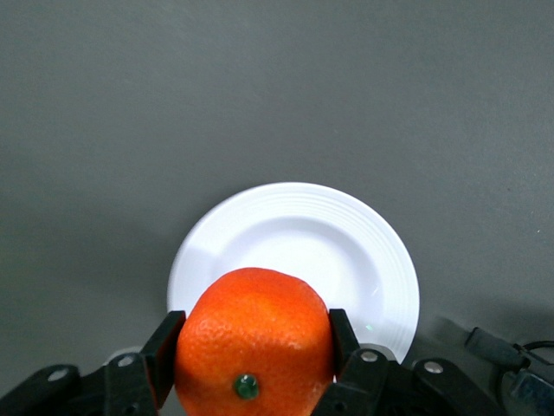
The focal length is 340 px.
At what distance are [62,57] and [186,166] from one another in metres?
0.151

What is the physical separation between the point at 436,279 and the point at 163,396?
27.3 cm

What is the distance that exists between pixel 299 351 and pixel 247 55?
26.6 centimetres

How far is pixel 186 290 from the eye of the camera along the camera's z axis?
0.972ft

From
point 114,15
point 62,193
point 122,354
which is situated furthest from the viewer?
point 62,193

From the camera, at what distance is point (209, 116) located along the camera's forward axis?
0.309m

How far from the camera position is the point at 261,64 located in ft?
0.989

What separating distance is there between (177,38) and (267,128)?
0.115m

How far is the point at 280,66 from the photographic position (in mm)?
301

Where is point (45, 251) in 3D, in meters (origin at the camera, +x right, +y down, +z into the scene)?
(-0.233, 0.040, 0.330)

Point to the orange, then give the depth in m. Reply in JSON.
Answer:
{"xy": [255, 341], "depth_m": 0.117}

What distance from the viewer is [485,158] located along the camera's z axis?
30.3 centimetres

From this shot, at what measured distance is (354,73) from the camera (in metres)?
0.299

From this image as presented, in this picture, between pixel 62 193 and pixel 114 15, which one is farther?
pixel 62 193

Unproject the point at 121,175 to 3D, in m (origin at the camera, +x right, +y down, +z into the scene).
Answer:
(-0.151, -0.034, 0.318)

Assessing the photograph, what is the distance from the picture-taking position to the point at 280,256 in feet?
1.022

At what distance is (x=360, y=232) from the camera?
0.948ft
